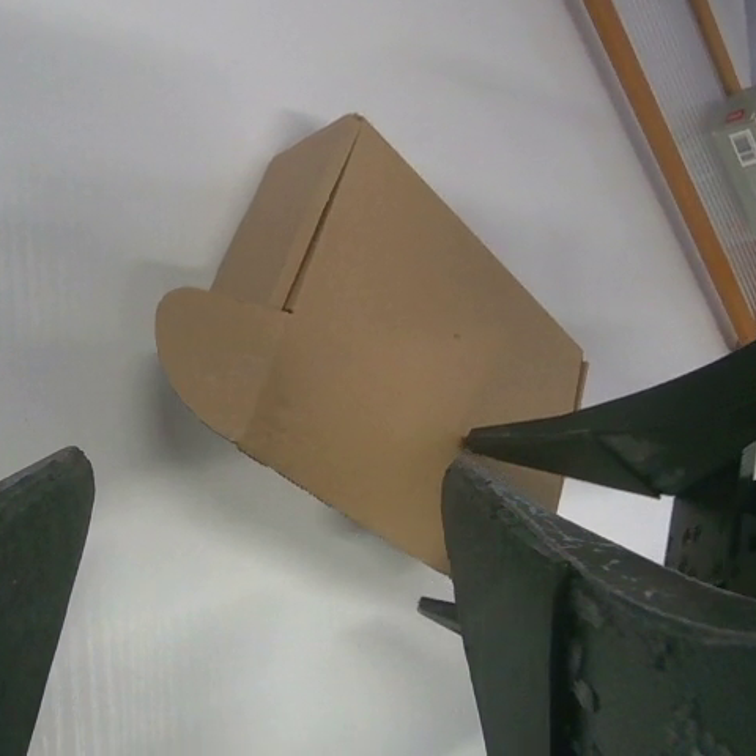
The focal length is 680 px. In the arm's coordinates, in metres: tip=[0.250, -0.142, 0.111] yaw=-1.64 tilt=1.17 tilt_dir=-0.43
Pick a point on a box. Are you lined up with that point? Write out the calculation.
Box: pixel (366, 342)
Going straight down, the gripper lands at: (78, 468)
Offset right in the picture ≈ 0.080 m
Offset up in the picture ≈ 0.046 m
Picture right, in the arm's axes = (cos(yaw), sin(yaw)) = (cos(-1.64), sin(-1.64)) = (-0.069, -0.998)
Picture up, in the arm's axes = (-sin(yaw), cos(yaw)) = (0.998, -0.069)
Move = offset right × picture right + offset up × picture up = 0.080 × (-0.069, -0.998) + 0.046 × (0.998, -0.069) = (0.040, -0.083) m
Goal = tip + move = (0.250, -0.142) + (0.040, -0.083) = (0.290, -0.225) m
Distance to move = √(0.040² + (-0.083)²) = 0.092 m
Lined up (within 0.02 m)? 0.092 ≥ 0.02, so no
